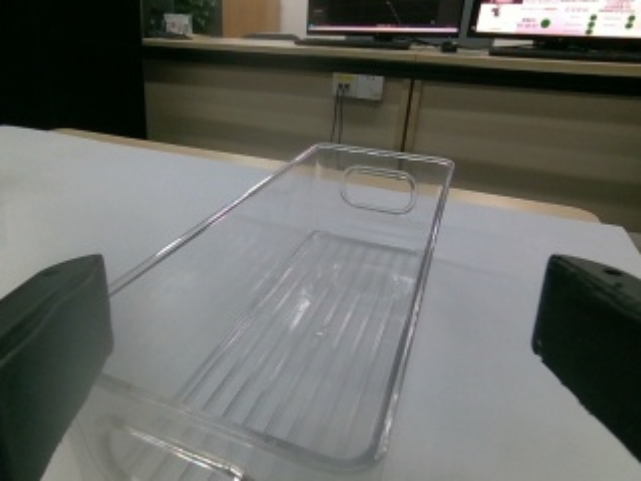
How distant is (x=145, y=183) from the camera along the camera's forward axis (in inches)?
17.07

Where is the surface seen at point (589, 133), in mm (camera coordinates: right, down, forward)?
(808, -324, 1383)

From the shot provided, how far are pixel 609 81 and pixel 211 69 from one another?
1.23 meters

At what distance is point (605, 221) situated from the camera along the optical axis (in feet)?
4.85

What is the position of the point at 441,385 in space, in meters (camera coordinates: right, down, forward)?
(0.058, 0.070, 0.216)

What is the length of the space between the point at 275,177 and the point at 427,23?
165.3cm

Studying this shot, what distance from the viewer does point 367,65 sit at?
1419mm

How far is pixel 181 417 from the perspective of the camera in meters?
0.10

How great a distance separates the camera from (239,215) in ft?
0.73

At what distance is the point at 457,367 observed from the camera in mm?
229

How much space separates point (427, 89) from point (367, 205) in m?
1.25

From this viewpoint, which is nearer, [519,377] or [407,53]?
[519,377]

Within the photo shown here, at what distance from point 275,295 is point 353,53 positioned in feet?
4.33

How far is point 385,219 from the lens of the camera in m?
0.33

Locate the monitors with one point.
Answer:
[497,17]

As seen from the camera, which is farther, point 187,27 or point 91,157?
point 187,27

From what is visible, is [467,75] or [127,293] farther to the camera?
[467,75]

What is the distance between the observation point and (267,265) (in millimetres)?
275
